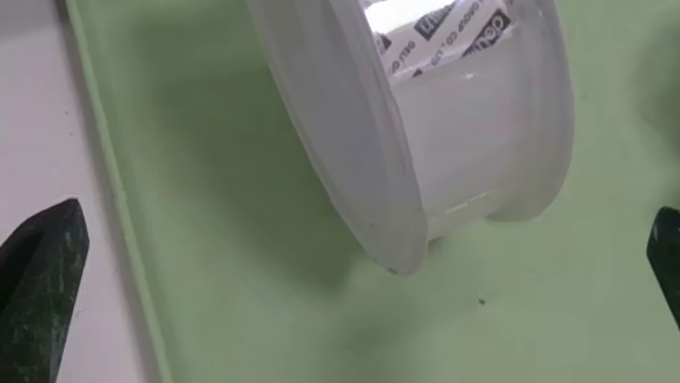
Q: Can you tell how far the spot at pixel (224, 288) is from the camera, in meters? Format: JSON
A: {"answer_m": 0.211}
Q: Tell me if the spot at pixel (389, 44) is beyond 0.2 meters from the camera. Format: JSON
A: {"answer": false}
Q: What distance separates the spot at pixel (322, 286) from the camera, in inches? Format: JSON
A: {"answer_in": 8.3}
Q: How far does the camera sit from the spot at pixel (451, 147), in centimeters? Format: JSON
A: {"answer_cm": 14.3}
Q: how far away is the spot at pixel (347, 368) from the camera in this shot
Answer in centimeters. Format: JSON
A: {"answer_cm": 20.1}
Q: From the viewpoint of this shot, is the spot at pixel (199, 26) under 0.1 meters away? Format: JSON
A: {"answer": false}
